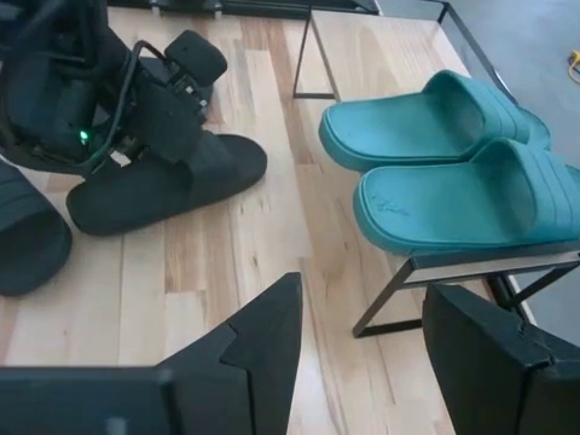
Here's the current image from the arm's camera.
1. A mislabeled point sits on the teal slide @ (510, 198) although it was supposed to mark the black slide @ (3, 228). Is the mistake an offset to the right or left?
Right
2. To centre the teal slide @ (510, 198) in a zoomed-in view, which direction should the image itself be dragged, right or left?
Left
